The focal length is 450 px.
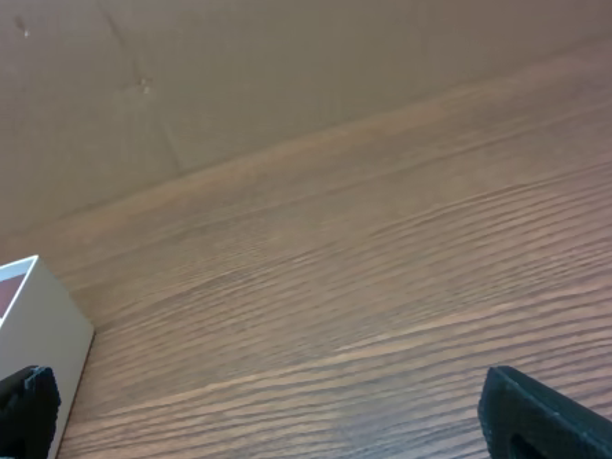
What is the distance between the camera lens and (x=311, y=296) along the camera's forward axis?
0.359 meters

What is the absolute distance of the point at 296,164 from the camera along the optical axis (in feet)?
1.816

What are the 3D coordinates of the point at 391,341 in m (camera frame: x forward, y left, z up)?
(0.305, -0.056, -0.075)

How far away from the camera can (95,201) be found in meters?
0.617

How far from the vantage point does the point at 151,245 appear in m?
0.485

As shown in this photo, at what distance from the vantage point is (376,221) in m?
0.417

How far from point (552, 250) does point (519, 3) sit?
1.267ft

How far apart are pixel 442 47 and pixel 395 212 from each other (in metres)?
0.286

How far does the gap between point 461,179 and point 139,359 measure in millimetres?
331

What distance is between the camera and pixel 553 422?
73 mm

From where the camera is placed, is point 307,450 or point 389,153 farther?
point 389,153

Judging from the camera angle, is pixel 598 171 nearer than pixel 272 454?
No

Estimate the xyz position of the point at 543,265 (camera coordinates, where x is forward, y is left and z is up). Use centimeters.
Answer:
(32.6, -16.4, -2.5)

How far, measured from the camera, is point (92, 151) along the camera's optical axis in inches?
22.76

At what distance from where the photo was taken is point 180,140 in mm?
591

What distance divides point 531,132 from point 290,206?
0.254 metres

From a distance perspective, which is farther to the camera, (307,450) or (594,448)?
(307,450)

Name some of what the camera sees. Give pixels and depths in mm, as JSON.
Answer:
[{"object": "brown wall", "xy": [239, 52], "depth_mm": 544}]
